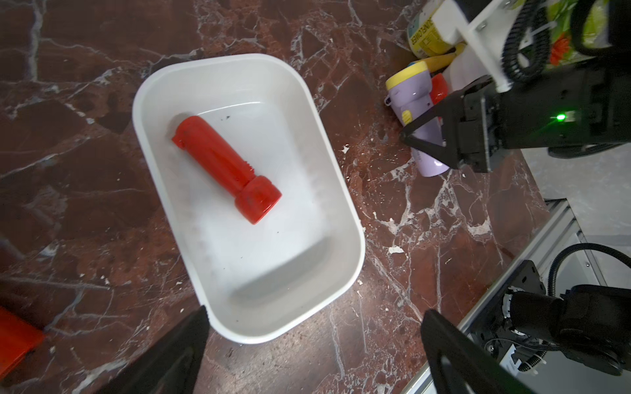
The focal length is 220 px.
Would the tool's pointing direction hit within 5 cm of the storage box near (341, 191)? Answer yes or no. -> yes
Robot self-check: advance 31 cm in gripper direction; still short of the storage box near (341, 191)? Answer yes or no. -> no
